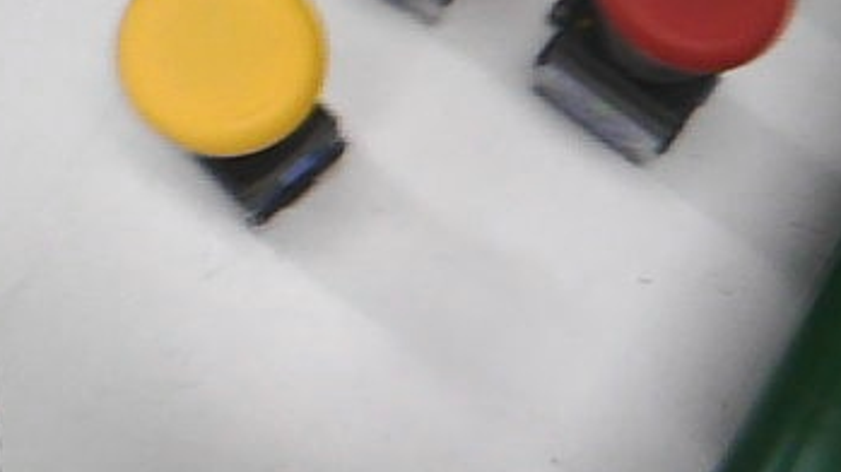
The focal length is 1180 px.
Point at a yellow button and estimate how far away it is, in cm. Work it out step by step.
Pixel: (222, 42)
Edges: (119, 56), (326, 56)
Span in the image = 326 - 119 = 207 px
True span ≈ 3.7 cm
Depth = focal length * true span / span in the image = 1180 * 3.7 / 207 = 21.1 cm
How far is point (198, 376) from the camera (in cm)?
27.1
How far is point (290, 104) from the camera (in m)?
0.211
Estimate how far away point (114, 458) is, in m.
0.265
